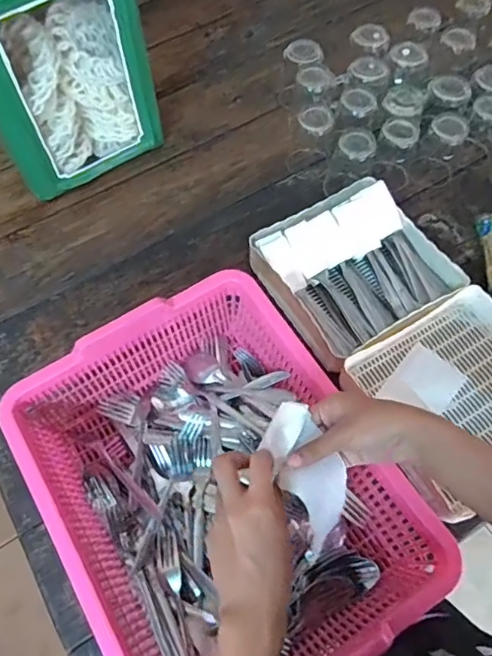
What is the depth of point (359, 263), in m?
0.68
